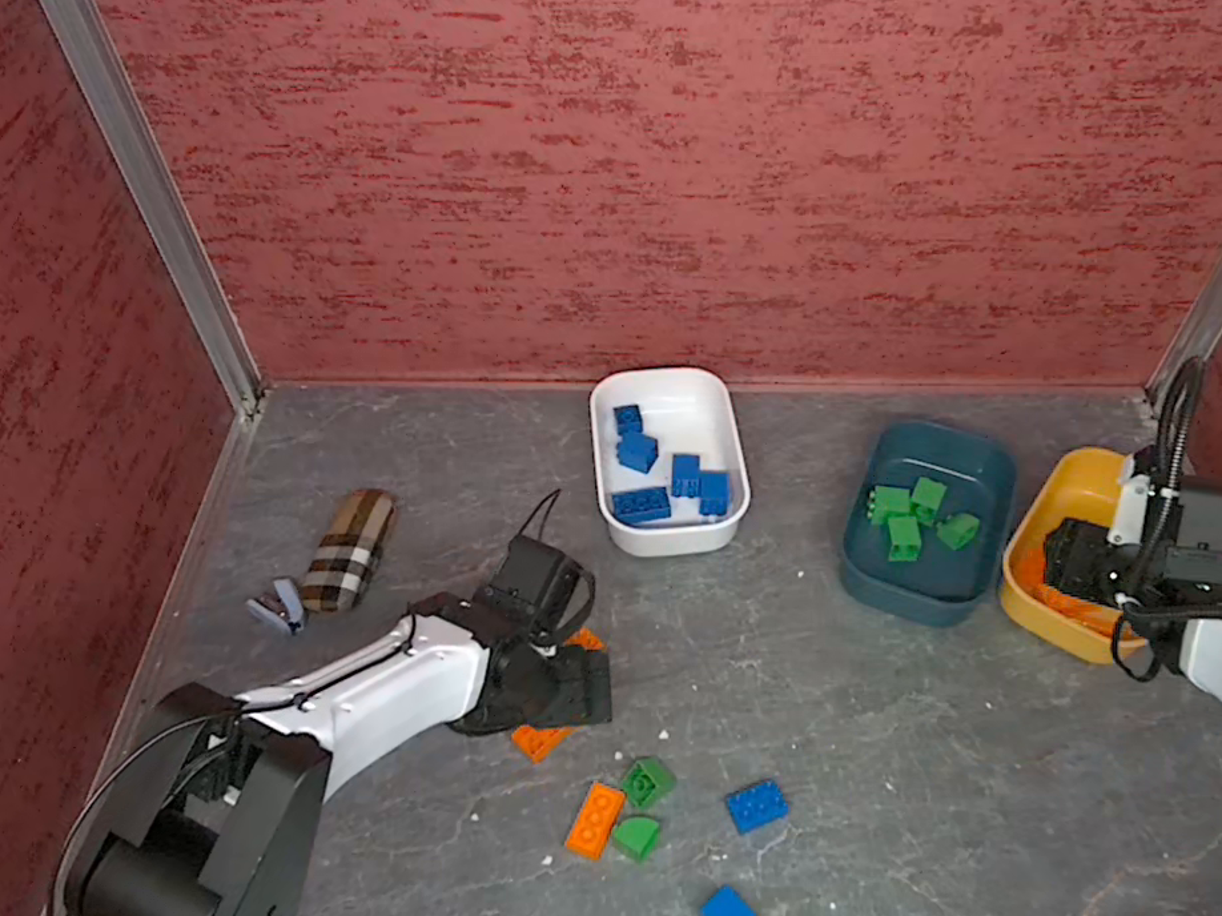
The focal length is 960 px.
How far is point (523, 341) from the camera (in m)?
1.222
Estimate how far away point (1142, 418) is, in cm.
123.8
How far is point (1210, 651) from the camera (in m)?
0.640
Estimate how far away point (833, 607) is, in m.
1.039
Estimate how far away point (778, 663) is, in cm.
100.0
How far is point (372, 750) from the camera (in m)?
0.560
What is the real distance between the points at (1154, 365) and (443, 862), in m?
1.038
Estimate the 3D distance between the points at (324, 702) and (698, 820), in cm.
47.1
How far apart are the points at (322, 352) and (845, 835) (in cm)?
85.8
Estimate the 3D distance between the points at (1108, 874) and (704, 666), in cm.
41.1
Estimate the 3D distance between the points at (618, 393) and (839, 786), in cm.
51.7
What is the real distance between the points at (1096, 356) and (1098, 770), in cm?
54.7
